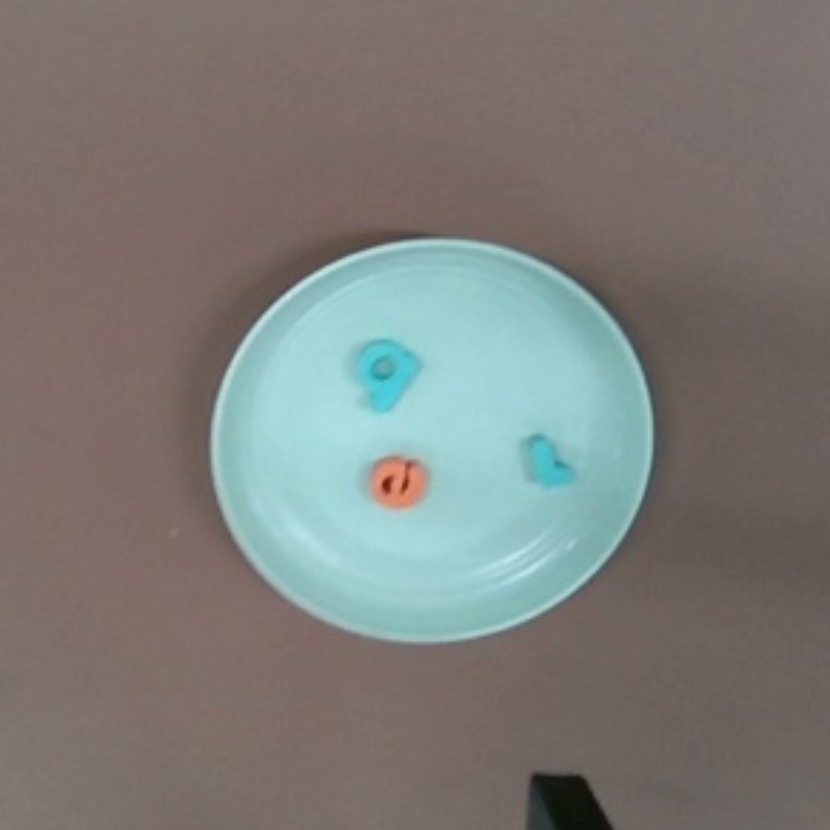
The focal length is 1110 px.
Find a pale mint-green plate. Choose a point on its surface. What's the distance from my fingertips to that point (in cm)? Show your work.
Where the fingertips would meet: pixel (213, 797), depth ≈ 16.4 cm
Pale mint-green plate: pixel (523, 360), depth ≈ 50.4 cm
Forward = object depth − fingertip depth = 50.4 − 16.4 = 34.0 cm
Right of the fingertips ≈ 11.9 cm
Down from the fingertips ≈ -7.5 cm
Straight-line distance = √(forward² + right² + down²) = √(34.0² + 11.9² + (-7.5)²) = 36.8 cm
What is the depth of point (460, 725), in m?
0.58
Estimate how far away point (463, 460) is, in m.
0.52
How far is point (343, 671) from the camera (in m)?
0.57
